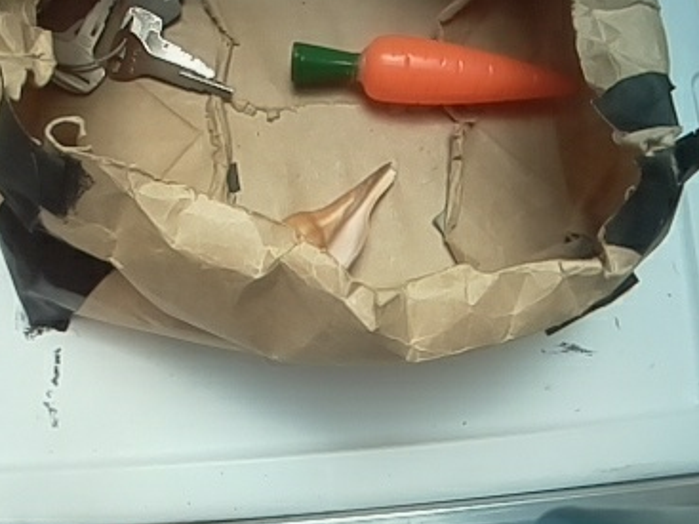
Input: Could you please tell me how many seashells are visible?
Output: There is one seashell visible.
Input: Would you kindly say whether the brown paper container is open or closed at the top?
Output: The brown paper container is open at the top.
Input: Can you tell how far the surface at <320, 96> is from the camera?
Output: I'd estimate 12.0in.
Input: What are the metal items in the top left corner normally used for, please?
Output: They are keys, which are normally used for opening and closing locks.
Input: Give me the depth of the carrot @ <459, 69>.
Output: Around 11.8in.
